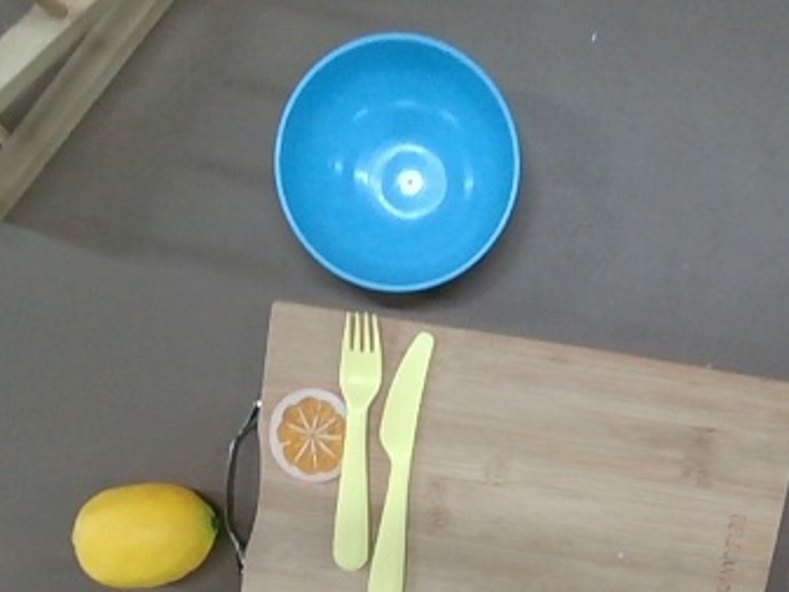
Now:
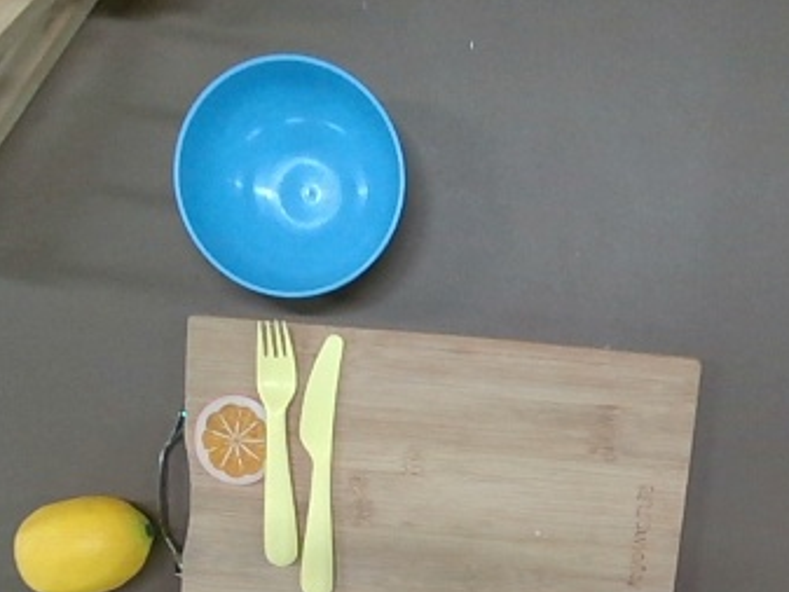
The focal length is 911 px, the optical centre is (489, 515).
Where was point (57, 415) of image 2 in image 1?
[126, 395]
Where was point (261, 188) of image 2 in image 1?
[361, 173]
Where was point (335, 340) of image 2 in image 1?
[426, 338]
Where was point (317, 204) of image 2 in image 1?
[417, 194]
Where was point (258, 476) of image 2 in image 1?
[333, 474]
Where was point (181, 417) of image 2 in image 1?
[256, 407]
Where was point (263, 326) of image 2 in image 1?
[351, 318]
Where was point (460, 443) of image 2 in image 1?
[547, 456]
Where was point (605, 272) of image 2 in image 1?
[714, 287]
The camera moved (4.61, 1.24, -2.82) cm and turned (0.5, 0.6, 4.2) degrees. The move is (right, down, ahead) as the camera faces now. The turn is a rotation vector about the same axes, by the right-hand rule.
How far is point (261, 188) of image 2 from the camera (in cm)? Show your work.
Match in image 1: (361, 173)
Lens distortion: small
Corrected for the turn = (361, 173) rotated by (-0.5, -0.6, -4.2) degrees = (327, 192)
Disparity in x = 327 - 261 = 66 px
Pixels from centre = 327 - 489 = -162 px
Depth = (focal length * move right - pixels from centre * move ahead) / disparity = (911 * 4.61 - (-162) * (-2.82)) / 66 = (4199.71 - 456.84) / 66 = 3742.87 / 66 = 56.7 cm
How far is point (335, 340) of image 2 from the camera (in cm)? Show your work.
Match in image 1: (426, 338)
Lens distortion: small
Corrected for the turn = (426, 338) rotated by (-0.5, -0.6, -4.2) degrees = (404, 352)
Disparity in x = 404 - 335 = 69 px
Pixels from centre = 404 - 489 = -85 px
Depth = (focal length * move right - pixels from centre * move ahead) / disparity = (911 * 4.61 - (-85) * (-2.82)) / 69 = (4199.71 - 239.7) / 69 = 3960.01 / 69 = 57.4 cm
